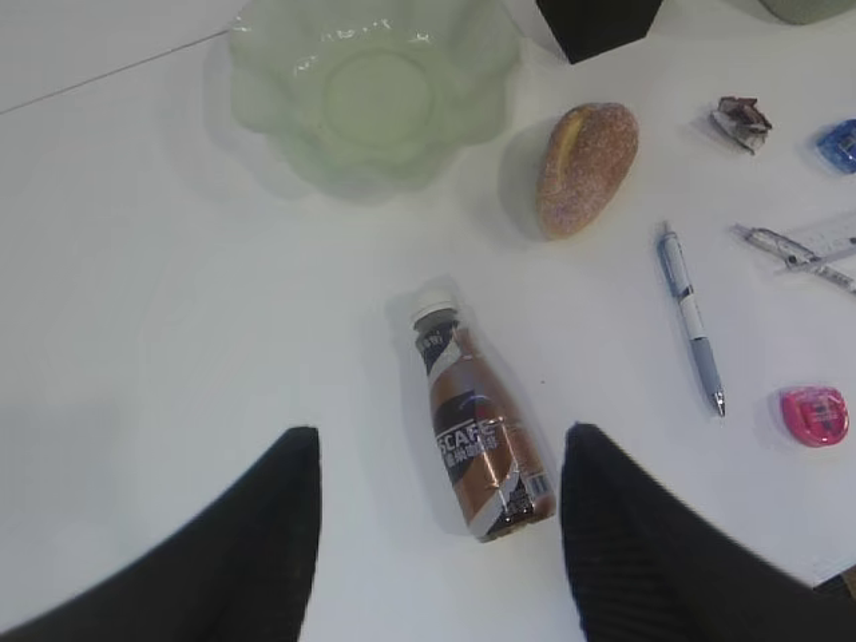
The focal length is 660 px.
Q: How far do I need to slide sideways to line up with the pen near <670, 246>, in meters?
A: right by 0.176
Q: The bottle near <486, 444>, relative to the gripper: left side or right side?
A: right
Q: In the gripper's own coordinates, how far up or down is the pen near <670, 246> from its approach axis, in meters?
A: down by 0.067
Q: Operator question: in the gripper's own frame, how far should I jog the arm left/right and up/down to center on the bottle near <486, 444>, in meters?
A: right by 0.032 and down by 0.154
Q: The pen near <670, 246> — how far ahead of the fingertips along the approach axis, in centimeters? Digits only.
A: 37.3
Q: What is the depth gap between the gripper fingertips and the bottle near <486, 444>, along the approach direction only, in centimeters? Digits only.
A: 24.2
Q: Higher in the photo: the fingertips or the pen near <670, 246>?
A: the pen near <670, 246>
